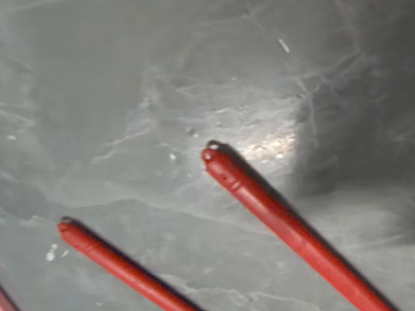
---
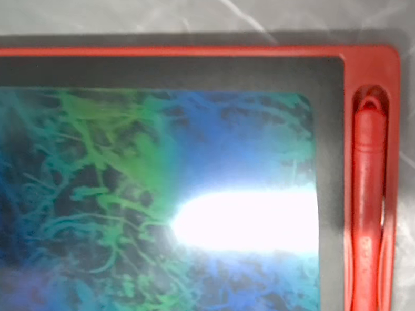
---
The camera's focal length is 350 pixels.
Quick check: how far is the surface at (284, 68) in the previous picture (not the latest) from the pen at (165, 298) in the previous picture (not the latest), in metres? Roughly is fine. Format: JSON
{"estimate_m": 0.11}
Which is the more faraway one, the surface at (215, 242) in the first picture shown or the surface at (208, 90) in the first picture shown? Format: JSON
{"estimate": "surface at (215, 242) in the first picture shown"}
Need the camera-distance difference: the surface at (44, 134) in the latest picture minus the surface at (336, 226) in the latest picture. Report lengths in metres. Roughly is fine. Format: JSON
{"estimate_m": 0.03}
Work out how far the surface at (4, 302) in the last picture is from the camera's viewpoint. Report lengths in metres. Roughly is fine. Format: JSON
{"estimate_m": 0.20}
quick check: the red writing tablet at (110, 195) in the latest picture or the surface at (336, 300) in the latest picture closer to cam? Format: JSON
{"estimate": "surface at (336, 300) in the latest picture"}
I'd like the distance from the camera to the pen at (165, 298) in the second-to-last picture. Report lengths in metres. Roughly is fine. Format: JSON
{"estimate_m": 0.15}
